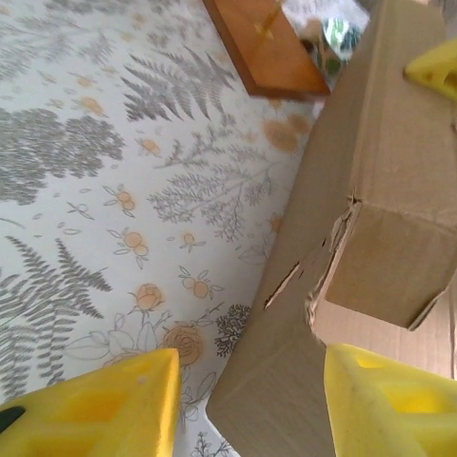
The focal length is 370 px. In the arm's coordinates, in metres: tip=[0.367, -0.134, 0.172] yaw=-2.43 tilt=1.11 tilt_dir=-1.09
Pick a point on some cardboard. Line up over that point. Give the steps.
Cardboard: pixel (375, 243)
Going straight down, the gripper lands at: (139, 432)
Offset right in the picture ≈ 0.057 m
Offset up in the picture ≈ 0.055 m
Picture right, in the arm's axes = (cos(yaw), sin(yaw)) = (cos(-2.43), sin(-2.43)) = (-0.757, -0.653)
Picture up, in the arm's axes = (-sin(yaw), cos(yaw)) = (0.653, -0.757)
Move = offset right × picture right + offset up × picture up = 0.057 × (-0.757, -0.653) + 0.055 × (0.653, -0.757) = (-0.007, -0.079) m
Goal = tip + move = (0.367, -0.134) + (-0.007, -0.079) = (0.360, -0.213) m
Distance to move = √((-0.007)² + (-0.079)²) = 0.079 m
Lined up already (within 0.02 m)? 0.079 ≥ 0.02, so no
